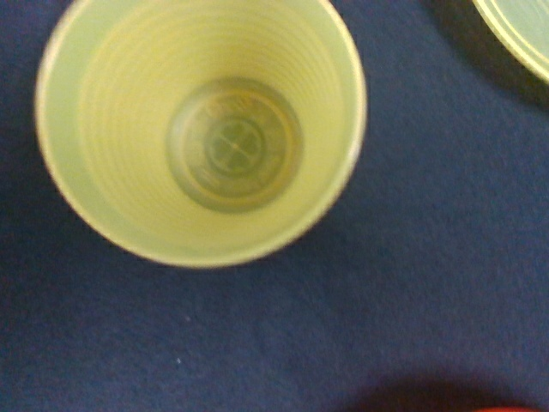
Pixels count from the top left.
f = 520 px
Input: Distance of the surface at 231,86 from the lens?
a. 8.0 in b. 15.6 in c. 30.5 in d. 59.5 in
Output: a
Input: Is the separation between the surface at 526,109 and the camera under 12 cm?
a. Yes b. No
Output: b
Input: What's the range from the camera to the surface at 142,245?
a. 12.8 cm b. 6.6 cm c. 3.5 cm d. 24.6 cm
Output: a
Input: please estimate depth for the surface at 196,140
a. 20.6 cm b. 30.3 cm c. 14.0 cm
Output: a
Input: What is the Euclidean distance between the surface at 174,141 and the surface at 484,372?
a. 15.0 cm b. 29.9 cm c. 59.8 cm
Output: a
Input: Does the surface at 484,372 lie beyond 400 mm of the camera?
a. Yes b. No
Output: b
